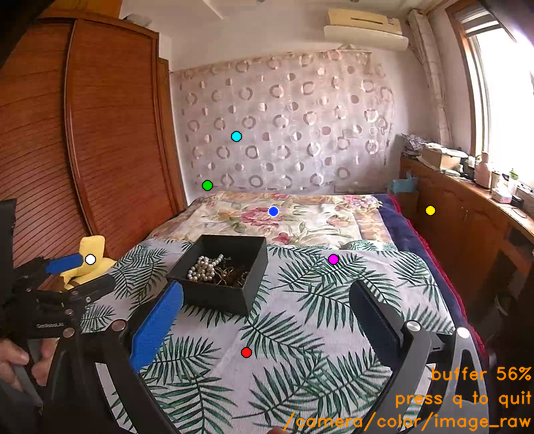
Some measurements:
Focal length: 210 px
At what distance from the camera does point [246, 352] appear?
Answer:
21.9 cm.
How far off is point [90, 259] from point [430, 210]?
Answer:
210.5 cm.
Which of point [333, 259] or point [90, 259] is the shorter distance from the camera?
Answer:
Point [333, 259].
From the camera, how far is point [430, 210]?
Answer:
126.6 cm.
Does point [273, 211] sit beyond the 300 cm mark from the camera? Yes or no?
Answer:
No.
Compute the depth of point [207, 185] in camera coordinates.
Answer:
233.4 cm.
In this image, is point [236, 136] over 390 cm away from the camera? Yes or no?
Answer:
No.
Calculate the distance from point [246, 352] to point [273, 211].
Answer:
111.7 cm.
